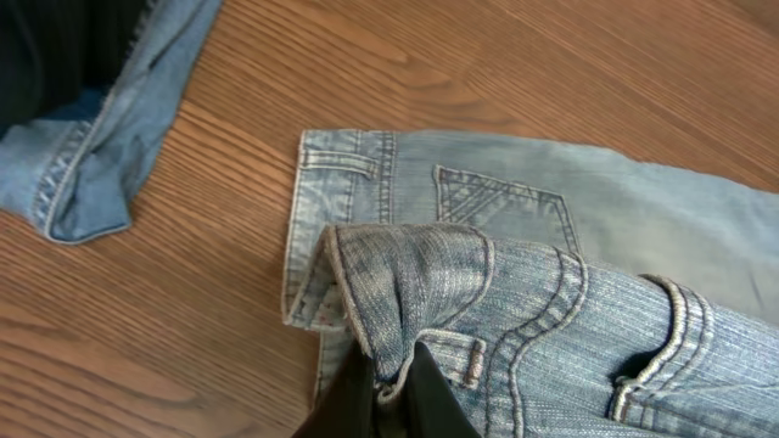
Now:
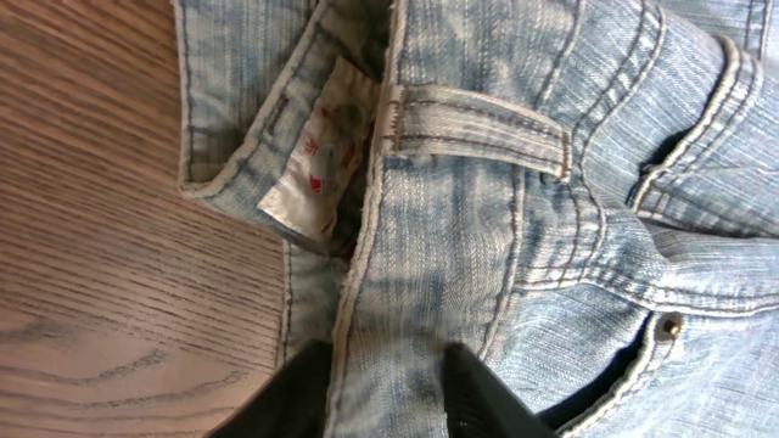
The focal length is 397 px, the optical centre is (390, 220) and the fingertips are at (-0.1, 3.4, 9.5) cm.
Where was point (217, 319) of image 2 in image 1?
[292, 403]
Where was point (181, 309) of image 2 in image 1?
[274, 395]
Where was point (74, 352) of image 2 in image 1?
[210, 420]
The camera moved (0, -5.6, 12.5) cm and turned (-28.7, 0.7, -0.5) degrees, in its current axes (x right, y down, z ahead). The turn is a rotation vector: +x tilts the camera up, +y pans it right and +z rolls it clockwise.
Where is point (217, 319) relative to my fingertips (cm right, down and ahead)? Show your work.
In image 1: (292, 403)
Lens distortion: small
With the camera's turn undone = (292, 403) rotated by (28.7, -0.7, 0.5) degrees = (295, 192)
Disparity in y = 192 - 319 = -127 px
Pixels from centre = 192 - 220 = -28 px
Depth = (focal length * move down - pixels from centre * move ahead) / disparity = (397 * (-5.6) - (-28) * 12.5) / (-127) = (-2223.2 - (-350)) / (-127) = -1873.2 / (-127) = 14.7 cm
Right of the camera = (x - centre x) * depth / focal length = (217 - 390) * 14.7 / 397 = -6.4 cm
Down from the camera = (y - centre y) * depth / focal length = (319 - 220) * 14.7 / 397 = 3.7 cm
Offset = (right, down, depth) - fingertips = (-6.4, 3.7, 14.7) - (-0.1, 3.4, 9.5) = (-6.3, 0.3, 5.2) cm
Between the fingers? no
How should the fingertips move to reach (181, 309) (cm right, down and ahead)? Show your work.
In image 1: (274, 395)
Lens distortion: small
With the camera's turn undone = (274, 395) rotated by (28.7, -0.7, 0.5) degrees = (278, 185)
Disparity in y = 185 - 309 = -124 px
Pixels from centre = 185 - 220 = -35 px
Depth = (focal length * move down - pixels from centre * move ahead) / disparity = (397 * (-5.6) - (-35) * 12.5) / (-124) = (-2223.2 - (-437.5)) / (-124) = -1785.7 / (-124) = 14.4 cm
Right of the camera = (x - centre x) * depth / focal length = (181 - 390) * 14.4 / 397 = -7.6 cm
Down from the camera = (y - centre y) * depth / focal length = (309 - 220) * 14.4 / 397 = 3.2 cm
Offset = (right, down, depth) - fingertips = (-7.6, 3.2, 14.4) - (-0.1, 3.4, 9.5) = (-7.5, -0.2, 4.9) cm
Between the fingers? no
